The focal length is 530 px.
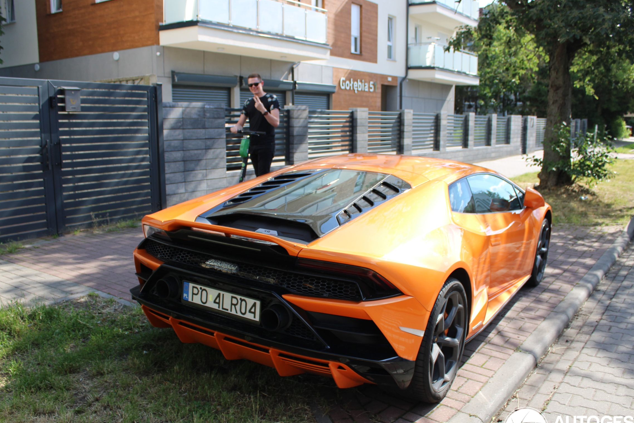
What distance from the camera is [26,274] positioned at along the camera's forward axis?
5.59 meters

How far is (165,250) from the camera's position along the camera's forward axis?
3.43m

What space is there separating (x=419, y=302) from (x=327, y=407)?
2.84 ft

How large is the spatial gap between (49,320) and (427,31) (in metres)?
27.4

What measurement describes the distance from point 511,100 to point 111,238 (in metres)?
45.8

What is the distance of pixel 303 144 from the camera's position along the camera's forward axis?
1243 centimetres

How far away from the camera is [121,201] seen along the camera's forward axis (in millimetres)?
8421

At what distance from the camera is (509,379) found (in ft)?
11.5

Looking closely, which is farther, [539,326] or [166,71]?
[166,71]

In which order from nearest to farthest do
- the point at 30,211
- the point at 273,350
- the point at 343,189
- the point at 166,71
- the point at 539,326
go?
the point at 273,350, the point at 343,189, the point at 539,326, the point at 30,211, the point at 166,71

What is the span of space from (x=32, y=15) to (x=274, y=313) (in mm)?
19833

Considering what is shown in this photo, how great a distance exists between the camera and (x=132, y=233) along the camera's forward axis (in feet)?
25.6

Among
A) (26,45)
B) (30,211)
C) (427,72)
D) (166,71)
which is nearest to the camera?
(30,211)

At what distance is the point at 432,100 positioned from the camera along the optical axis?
2858cm

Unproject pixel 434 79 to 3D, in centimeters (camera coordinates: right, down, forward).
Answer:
(584, -659, 2664)

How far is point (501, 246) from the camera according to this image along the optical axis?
164 inches

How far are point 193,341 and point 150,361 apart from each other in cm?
40

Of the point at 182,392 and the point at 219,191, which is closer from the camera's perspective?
the point at 182,392

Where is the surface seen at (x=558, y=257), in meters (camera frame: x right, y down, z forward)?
(3.13, 0.59, 6.88)

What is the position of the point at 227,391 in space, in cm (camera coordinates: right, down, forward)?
(-54, 108, 320)

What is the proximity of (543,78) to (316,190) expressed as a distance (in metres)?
41.0

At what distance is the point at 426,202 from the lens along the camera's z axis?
3.44 meters

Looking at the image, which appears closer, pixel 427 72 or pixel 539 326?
pixel 539 326
